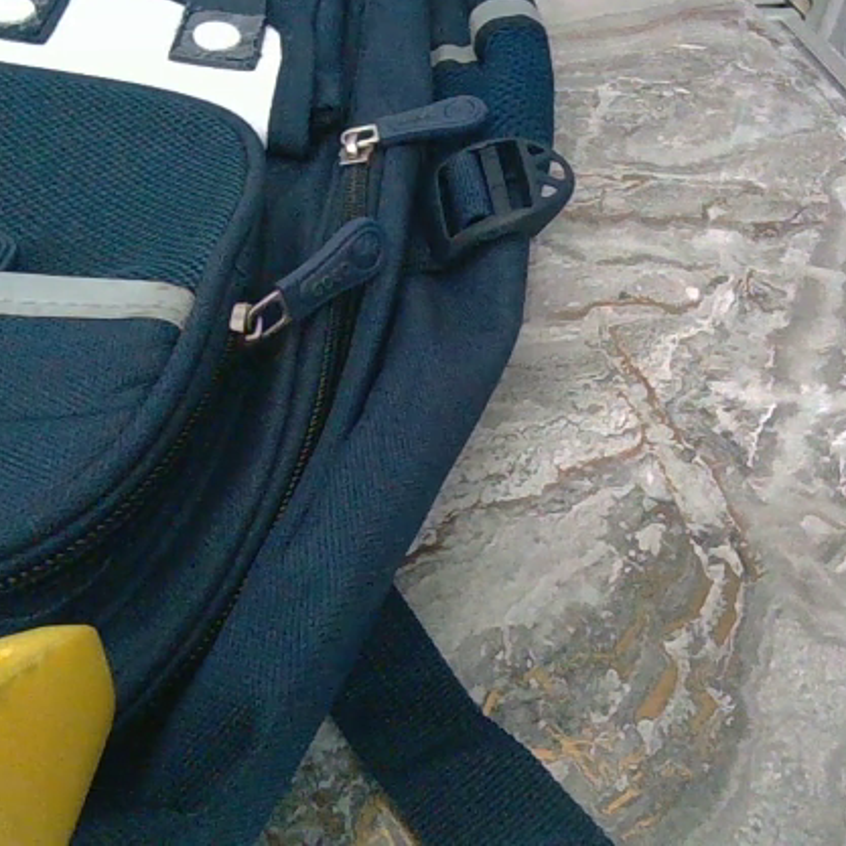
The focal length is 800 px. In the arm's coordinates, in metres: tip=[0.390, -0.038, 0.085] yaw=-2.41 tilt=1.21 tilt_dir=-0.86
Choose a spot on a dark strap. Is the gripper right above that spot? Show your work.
Dark strap: at (447, 725)
Where the gripper would land: (480, 813)
Offset right in the picture ≈ -0.006 m
Offset up in the picture ≈ 0.015 m
Picture right, in the arm's axes = (cos(yaw), sin(yaw)) = (cos(-2.41), sin(-2.41)) = (-0.744, -0.668)
Picture up, in the arm's axes = (-sin(yaw), cos(yaw)) = (0.668, -0.744)
Move = offset right × picture right + offset up × picture up = -0.006 × (-0.744, -0.668) + 0.015 × (0.668, -0.744) = (0.014, -0.007) m
Goal = tip + move = (0.390, -0.038) + (0.014, -0.007) = (0.404, -0.045) m
Distance to move = √(0.014² + (-0.007)²) = 0.016 m
Lined up (within 0.02 m)? 0.016 < 0.02, so yes
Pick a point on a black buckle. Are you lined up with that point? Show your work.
Black buckle: at (498, 193)
Where the gripper would land: (480, 813)
Offset right in the picture ≈ 0.002 m
Offset up in the picture ≈ 0.130 m
Picture right, in the arm's axes = (cos(yaw), sin(yaw)) = (cos(-2.41), sin(-2.41)) = (-0.744, -0.668)
Picture up, in the arm's axes = (-sin(yaw), cos(yaw)) = (0.668, -0.744)
Move = offset right × picture right + offset up × picture up = 0.002 × (-0.744, -0.668) + 0.130 × (0.668, -0.744) = (0.085, -0.098) m
Goal = tip + move = (0.390, -0.038) + (0.085, -0.098) = (0.475, -0.136) m
Distance to move = √(0.085² + (-0.098)²) = 0.130 m
Lined up (within 0.02 m)? 0.130 ≥ 0.02, so no
